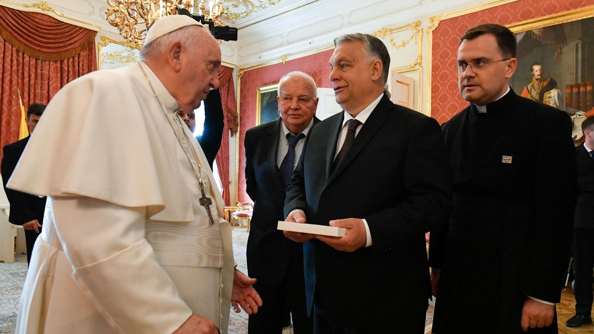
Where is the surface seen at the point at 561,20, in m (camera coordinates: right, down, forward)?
(3.64, -2.02, 5.50)

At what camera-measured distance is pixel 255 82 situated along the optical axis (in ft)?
33.6

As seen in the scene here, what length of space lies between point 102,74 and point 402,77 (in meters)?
6.35

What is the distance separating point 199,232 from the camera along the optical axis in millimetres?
1208

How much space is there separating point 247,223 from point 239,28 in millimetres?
4988

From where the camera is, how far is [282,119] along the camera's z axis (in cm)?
256

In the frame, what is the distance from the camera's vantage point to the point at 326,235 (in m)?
1.33

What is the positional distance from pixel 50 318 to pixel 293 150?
161 cm

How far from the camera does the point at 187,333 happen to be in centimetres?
96

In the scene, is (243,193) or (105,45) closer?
(105,45)

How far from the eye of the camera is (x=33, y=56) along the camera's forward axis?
23.6 ft

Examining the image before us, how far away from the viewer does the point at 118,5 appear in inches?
187

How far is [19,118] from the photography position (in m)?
7.03

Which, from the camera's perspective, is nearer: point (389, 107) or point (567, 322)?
point (389, 107)

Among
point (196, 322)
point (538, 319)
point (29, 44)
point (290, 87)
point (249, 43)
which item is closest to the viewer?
point (196, 322)

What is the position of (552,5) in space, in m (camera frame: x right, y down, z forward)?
(3.60, -2.28, 5.62)

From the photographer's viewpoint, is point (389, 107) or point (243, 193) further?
point (243, 193)

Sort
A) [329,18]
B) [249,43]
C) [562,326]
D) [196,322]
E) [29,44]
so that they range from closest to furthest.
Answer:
[196,322]
[562,326]
[29,44]
[329,18]
[249,43]

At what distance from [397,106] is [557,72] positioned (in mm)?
5099

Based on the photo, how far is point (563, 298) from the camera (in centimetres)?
472

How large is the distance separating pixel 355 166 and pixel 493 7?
19.5ft

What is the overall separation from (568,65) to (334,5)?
4.49 metres

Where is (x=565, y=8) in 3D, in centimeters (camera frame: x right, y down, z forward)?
(370, -219, 550)
